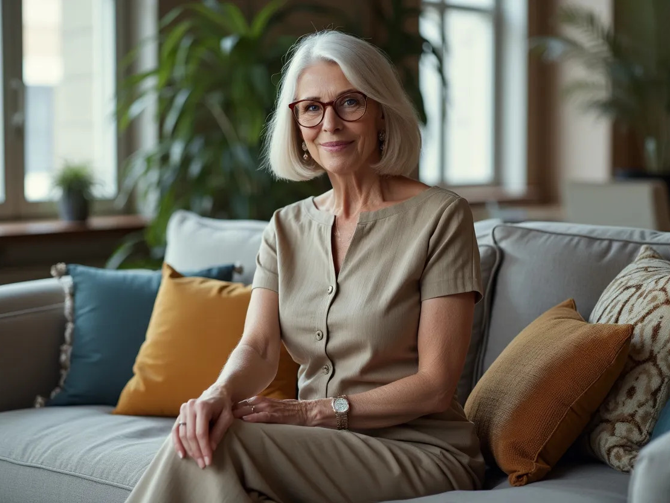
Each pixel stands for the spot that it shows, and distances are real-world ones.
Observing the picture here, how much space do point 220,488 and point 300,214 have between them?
0.69 metres

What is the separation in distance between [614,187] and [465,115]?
2.34m

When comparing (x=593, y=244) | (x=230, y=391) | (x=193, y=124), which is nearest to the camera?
(x=230, y=391)

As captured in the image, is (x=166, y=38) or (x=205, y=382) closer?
(x=205, y=382)

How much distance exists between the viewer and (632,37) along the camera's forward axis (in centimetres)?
639

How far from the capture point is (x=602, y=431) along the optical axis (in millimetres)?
1713

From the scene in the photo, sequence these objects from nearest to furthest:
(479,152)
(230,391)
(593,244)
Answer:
(230,391) < (593,244) < (479,152)

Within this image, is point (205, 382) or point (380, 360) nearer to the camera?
point (380, 360)

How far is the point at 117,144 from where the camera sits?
13.9 feet

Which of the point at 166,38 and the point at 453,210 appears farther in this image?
the point at 166,38

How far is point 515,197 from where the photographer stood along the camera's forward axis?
6350 mm

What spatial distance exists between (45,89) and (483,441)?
2.95 m

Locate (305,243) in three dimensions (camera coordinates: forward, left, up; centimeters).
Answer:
(188, 6, 2)

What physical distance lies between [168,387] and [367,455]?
2.64ft

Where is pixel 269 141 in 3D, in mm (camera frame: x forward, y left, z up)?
(2175, 159, 267)

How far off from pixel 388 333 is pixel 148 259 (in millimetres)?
2257

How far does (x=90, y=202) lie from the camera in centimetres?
402

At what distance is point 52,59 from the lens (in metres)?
4.03

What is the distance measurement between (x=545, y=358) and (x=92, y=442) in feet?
3.35

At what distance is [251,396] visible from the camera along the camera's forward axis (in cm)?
178

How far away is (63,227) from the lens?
3.68 meters

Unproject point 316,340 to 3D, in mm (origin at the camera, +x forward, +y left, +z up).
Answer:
(1775, 37, -176)

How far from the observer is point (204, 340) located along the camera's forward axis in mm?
2257
